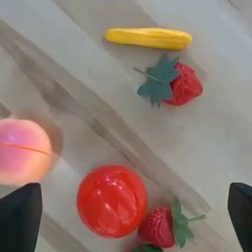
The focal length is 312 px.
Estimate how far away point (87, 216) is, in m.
0.230
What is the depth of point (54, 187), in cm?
26.3
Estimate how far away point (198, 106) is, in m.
0.254
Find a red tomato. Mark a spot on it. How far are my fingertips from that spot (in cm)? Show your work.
Where the fingertips would meet: pixel (144, 196), depth ≈ 10.9 cm
Red tomato: pixel (111, 200), depth ≈ 22.5 cm
Forward = object depth - fingertip depth = 22.5 - 10.9 = 11.6 cm
Right of the fingertips ≈ -1.2 cm
Down from the fingertips ≈ 2.2 cm
Total distance = √(forward² + right² + down²) = √(11.6² + (-1.2)² + 2.2²) = 11.9 cm
